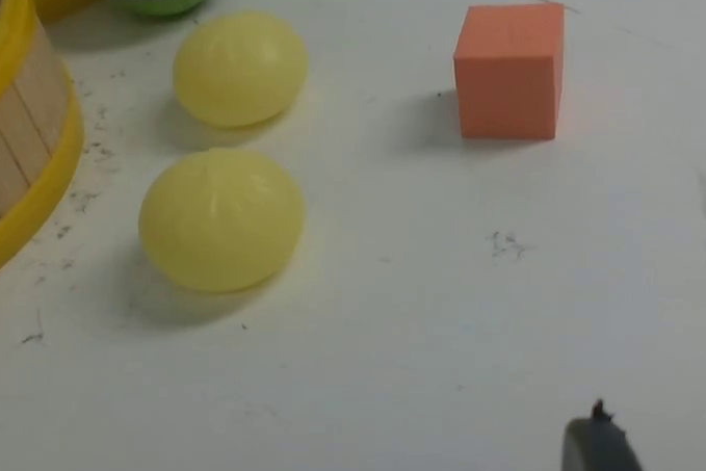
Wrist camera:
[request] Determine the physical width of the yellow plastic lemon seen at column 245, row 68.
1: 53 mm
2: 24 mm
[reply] 1: 53 mm
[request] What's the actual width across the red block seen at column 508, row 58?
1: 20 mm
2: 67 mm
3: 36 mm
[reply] 3: 36 mm
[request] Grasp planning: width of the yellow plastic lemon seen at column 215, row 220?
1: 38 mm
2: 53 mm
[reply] 2: 53 mm
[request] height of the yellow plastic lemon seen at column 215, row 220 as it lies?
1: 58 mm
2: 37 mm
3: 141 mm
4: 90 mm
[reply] 2: 37 mm
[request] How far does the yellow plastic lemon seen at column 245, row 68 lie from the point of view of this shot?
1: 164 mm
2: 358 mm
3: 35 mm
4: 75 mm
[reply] 2: 358 mm
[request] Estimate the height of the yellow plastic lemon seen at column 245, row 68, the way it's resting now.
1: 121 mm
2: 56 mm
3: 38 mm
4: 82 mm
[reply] 3: 38 mm
